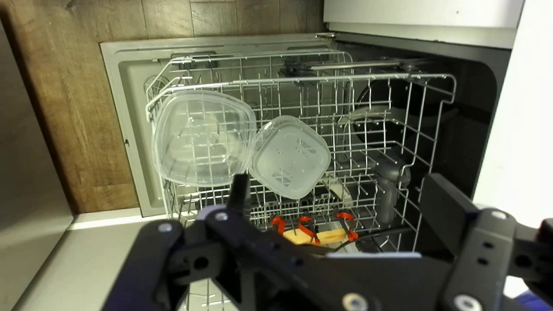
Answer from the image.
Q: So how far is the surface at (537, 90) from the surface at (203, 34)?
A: 979 millimetres.
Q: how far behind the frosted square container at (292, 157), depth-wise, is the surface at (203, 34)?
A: 446 millimetres.
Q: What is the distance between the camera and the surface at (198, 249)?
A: 112 millimetres.
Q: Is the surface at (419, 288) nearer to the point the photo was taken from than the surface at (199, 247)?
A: Yes.
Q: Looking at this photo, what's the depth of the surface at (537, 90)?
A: 368 millimetres.
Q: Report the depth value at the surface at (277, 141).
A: 636 millimetres.
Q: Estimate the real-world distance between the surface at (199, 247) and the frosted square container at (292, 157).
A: 539 millimetres.
